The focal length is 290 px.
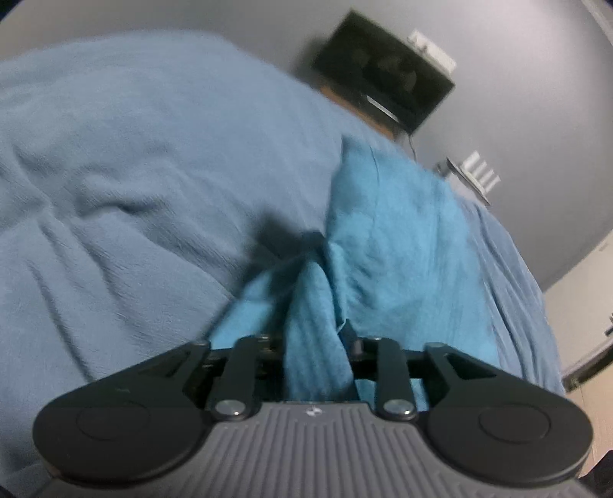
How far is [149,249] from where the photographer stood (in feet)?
0.74

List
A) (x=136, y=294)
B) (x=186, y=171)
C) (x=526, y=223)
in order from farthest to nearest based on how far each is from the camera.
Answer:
1. (x=526, y=223)
2. (x=186, y=171)
3. (x=136, y=294)

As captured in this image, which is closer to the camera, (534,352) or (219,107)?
(219,107)

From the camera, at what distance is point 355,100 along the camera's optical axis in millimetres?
1680

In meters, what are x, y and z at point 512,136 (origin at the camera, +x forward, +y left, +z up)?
(1.623, -1.538, 0.970)

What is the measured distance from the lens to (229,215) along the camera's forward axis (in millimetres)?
309

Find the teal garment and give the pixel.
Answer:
(391, 246)

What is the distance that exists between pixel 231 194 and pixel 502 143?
222.4 centimetres

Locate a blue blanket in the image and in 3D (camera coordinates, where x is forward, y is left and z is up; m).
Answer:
(134, 183), at (0.250, 0.185, 0.084)

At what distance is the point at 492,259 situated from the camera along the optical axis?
853 mm

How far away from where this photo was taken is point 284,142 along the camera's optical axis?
51.3 centimetres

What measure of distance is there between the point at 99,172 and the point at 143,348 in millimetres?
189

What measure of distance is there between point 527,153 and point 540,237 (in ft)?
2.77

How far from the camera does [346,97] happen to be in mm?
1689

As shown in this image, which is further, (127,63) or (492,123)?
(492,123)

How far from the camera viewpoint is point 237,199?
329 mm

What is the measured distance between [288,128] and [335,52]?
54.81 inches

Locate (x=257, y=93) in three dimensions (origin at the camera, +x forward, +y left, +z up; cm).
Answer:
(62.9, 13.7, 43.4)

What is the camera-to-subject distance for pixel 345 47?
1.42 metres
